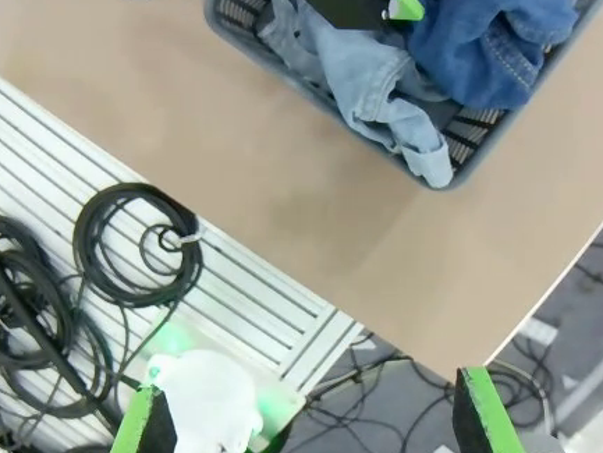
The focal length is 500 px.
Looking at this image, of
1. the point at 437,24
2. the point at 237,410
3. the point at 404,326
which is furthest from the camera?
the point at 237,410

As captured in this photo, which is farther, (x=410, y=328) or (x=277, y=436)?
(x=277, y=436)

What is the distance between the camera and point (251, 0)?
0.385 meters

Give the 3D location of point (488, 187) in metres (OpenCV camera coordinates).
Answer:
(0.179, -0.039, 0.466)

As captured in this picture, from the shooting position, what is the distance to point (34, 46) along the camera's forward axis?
465 millimetres

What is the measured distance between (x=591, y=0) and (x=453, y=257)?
275mm

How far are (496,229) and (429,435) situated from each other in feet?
4.252

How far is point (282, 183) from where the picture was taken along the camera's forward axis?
0.481 meters

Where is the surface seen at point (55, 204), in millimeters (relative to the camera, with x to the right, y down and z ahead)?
(-345, -35, 655)

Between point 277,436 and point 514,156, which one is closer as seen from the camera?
point 514,156

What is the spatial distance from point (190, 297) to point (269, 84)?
330 millimetres

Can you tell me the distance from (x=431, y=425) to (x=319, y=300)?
3.654 feet

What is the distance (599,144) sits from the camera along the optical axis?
0.444 m

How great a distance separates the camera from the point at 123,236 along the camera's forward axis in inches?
25.69

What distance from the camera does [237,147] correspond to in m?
0.475

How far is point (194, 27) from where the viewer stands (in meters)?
0.451

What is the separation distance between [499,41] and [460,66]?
29 millimetres

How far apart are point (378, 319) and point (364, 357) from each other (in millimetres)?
1033

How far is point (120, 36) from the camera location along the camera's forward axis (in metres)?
0.458

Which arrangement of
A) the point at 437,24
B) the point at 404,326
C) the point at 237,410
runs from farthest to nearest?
the point at 237,410
the point at 404,326
the point at 437,24

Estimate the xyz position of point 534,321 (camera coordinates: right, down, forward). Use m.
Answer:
(0.690, 0.276, 1.381)

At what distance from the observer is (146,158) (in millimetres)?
484

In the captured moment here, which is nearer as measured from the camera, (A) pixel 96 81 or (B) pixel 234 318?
(A) pixel 96 81
